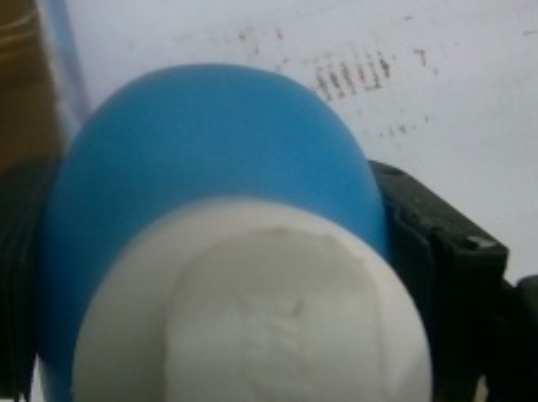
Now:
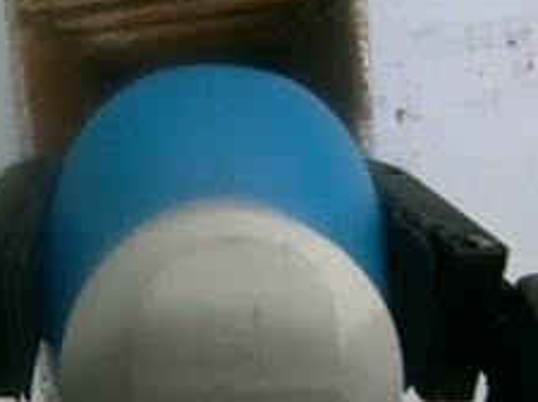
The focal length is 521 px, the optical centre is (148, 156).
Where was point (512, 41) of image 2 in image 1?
[242, 36]
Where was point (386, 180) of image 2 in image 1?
on the gripper
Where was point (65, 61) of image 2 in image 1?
out of view
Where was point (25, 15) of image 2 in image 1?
out of view
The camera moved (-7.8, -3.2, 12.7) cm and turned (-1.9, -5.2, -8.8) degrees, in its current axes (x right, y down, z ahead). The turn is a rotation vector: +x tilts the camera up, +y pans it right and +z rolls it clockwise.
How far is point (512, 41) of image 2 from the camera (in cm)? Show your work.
In image 1: (242, 36)
Lens distortion: small
Without the rotation = (242, 36) rotated by (1.9, 5.2, 8.8) degrees = (312, 35)
Disparity in x = 312 − 512 = -200 px
Pixels from centre = 312 − 148 = 164 px
Depth = (focal length × move right − pixels from centre × move ahead) / disparity = (521 × (-7.8) − 164 × 12.7) / (-200) = (-4063.8 − 2082.8) / (-200) = -6146.6 / (-200) = 30.7 cm
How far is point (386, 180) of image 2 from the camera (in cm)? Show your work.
In image 1: it moves with the camera, so can't triangulate
Depth ≈ 9.5 cm
